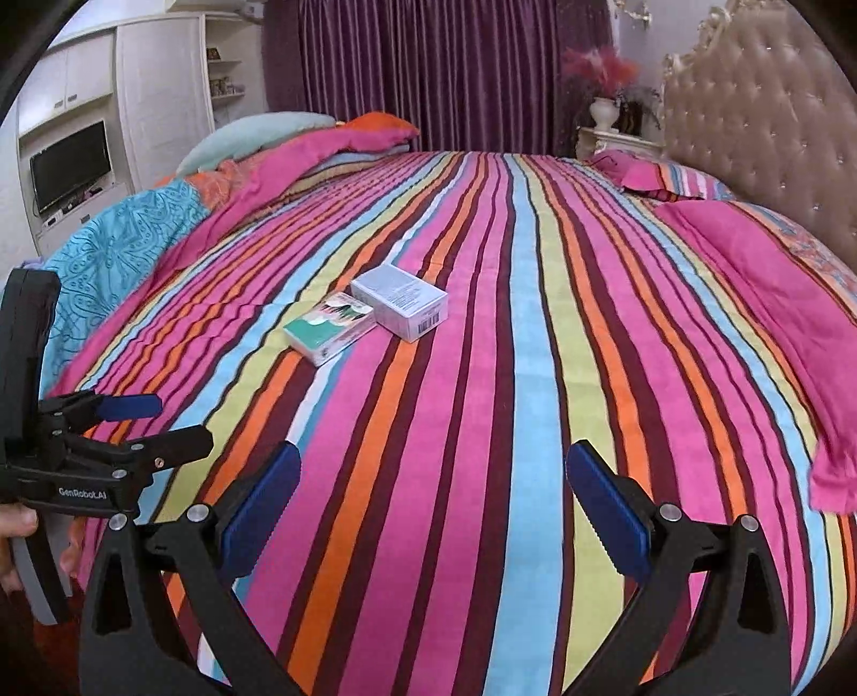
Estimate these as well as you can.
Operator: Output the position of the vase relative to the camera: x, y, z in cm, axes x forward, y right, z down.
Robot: (125.5, 89.9, -126.9)
